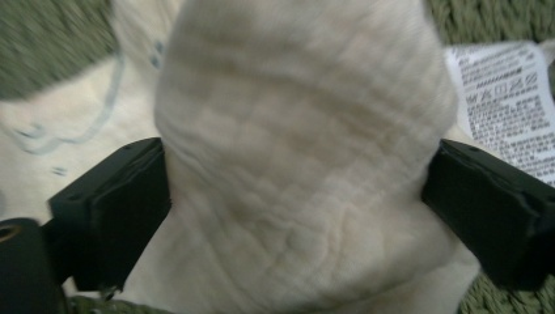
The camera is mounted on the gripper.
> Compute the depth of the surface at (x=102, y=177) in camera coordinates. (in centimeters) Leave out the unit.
6.9
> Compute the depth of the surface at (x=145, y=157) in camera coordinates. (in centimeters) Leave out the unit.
8.5
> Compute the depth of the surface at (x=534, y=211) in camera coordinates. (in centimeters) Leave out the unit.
6.2
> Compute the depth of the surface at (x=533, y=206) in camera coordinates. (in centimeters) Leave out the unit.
6.3
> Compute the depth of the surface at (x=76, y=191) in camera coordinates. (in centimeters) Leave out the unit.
6.3
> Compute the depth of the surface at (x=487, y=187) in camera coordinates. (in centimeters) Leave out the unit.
7.2
